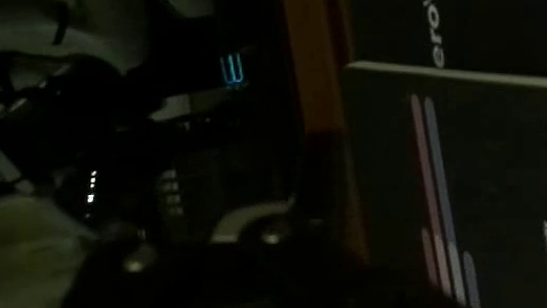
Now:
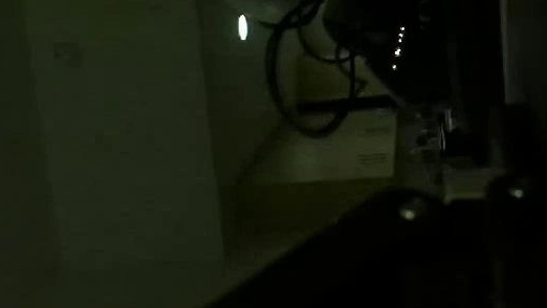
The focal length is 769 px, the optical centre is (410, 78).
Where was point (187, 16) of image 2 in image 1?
out of view
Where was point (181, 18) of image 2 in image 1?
out of view
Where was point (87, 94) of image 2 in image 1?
out of view
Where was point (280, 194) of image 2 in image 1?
out of view
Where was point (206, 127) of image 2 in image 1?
out of view
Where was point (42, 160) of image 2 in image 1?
out of view
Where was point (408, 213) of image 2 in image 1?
on the gripper
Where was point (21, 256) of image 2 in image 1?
out of view
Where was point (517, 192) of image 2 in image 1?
on the gripper
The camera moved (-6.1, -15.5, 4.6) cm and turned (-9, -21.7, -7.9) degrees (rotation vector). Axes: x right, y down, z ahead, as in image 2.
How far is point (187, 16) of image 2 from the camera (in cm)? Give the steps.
Match in image 1: out of view, so can't triangulate
Depth ≈ 406.1 cm
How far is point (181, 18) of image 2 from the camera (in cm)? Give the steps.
Match in image 1: out of view, so can't triangulate
Depth ≈ 405.8 cm
